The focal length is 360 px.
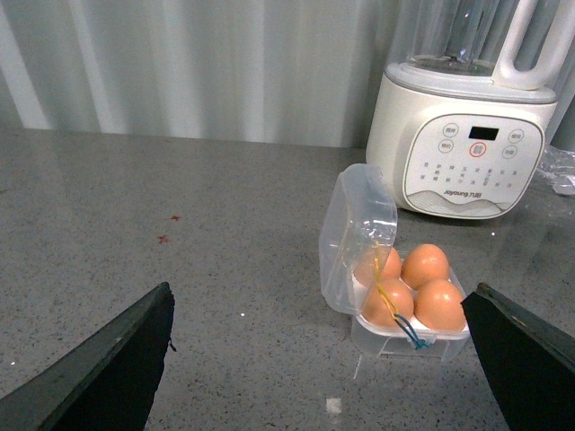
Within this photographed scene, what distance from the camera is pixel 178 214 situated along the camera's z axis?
0.470 metres

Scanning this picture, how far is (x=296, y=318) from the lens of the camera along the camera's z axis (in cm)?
32.3

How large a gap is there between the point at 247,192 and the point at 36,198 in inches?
11.40

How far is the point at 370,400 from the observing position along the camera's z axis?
0.260 metres

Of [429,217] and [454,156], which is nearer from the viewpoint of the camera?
[454,156]

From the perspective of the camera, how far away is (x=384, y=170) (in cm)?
47.3

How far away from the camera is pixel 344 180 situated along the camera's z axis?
24.4cm

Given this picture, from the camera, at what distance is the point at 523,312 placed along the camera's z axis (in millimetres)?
84

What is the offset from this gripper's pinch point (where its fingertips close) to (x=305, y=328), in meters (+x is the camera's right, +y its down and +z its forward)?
(0.007, 0.073, 0.212)

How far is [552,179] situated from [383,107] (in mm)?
350

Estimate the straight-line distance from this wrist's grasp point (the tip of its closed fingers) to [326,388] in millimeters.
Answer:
195

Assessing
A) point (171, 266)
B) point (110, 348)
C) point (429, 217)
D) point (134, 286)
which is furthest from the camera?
point (429, 217)

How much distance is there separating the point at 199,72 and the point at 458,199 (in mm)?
486

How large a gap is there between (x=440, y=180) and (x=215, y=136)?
0.442 meters

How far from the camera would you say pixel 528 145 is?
0.406 metres

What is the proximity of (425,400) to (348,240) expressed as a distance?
0.140 m

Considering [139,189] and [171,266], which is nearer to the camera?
[171,266]

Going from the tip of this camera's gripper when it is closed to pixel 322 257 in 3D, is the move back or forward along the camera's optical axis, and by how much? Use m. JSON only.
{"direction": "forward", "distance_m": 0.164}

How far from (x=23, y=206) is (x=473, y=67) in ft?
2.009

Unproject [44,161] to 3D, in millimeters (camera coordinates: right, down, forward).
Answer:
(-411, -101, 601)

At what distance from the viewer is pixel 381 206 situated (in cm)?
21.9

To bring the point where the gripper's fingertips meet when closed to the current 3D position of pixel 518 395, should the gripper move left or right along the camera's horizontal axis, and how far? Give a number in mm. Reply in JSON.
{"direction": "right", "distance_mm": 44}

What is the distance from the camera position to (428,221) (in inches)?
19.23

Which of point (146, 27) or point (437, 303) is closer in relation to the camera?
point (437, 303)

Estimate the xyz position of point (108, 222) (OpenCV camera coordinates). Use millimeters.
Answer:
(-223, 2, 445)

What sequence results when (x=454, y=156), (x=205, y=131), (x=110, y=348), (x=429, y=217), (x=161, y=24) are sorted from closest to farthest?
(x=110, y=348), (x=454, y=156), (x=429, y=217), (x=161, y=24), (x=205, y=131)

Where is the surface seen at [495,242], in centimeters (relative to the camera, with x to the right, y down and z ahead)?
(26.5, 2.8, 45.4)
